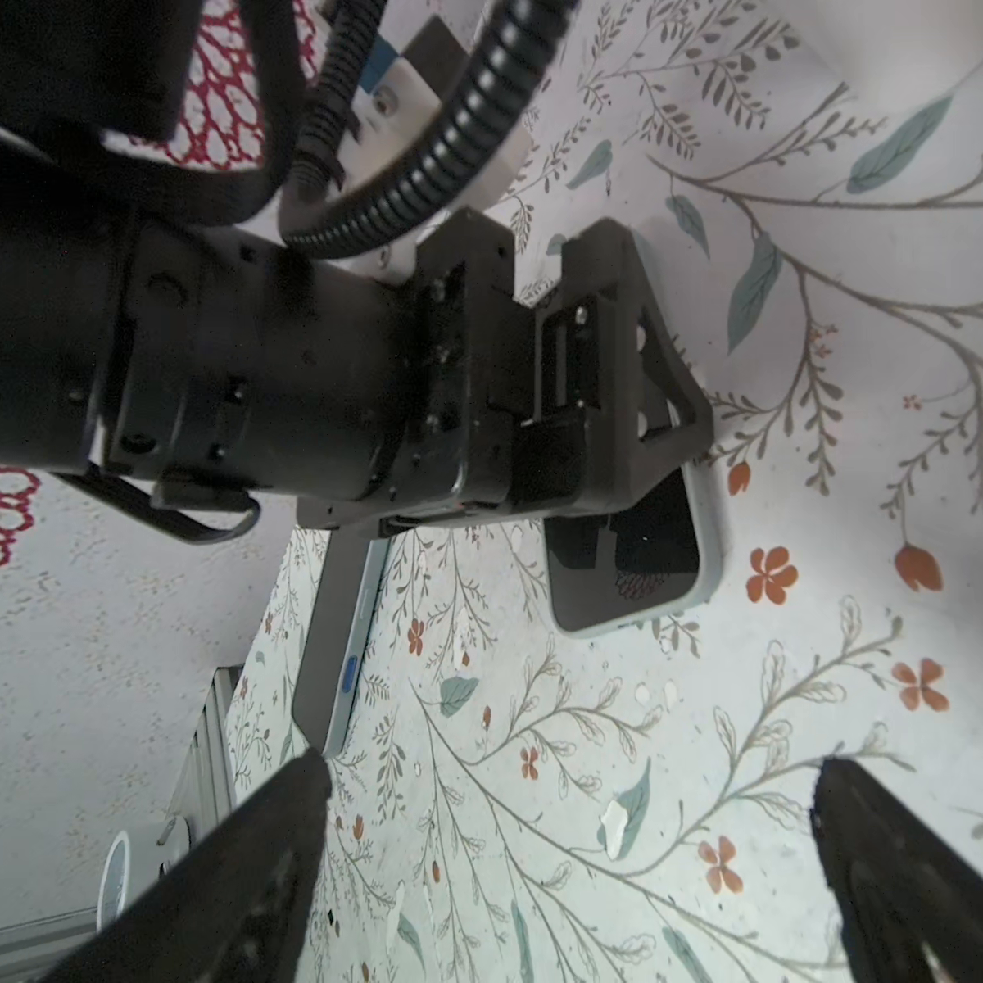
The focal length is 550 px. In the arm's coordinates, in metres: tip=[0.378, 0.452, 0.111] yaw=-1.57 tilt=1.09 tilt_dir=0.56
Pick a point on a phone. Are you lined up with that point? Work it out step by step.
Phone: pixel (637, 561)
Where the gripper would land if it went straight down: (800, 769)
Error right in the image ≈ -0.046 m
Error up in the image ≈ 0.061 m
Image right, in the arm's axes = (cos(yaw), sin(yaw)) = (cos(-1.57), sin(-1.57)) = (0.001, -1.000)
Image up, in the arm's axes = (-sin(yaw), cos(yaw)) = (1.000, 0.001)
Move = error right × image right + error up × image up = -0.046 × (0.001, -1.000) + 0.061 × (1.000, 0.001) = (0.061, 0.046) m
Goal = tip + move = (0.378, 0.452) + (0.061, 0.046) = (0.439, 0.498) m
Length of the move = √(0.061² + 0.046²) = 0.076 m
Lined up (within 0.02 m)? 0.076 ≥ 0.02, so no
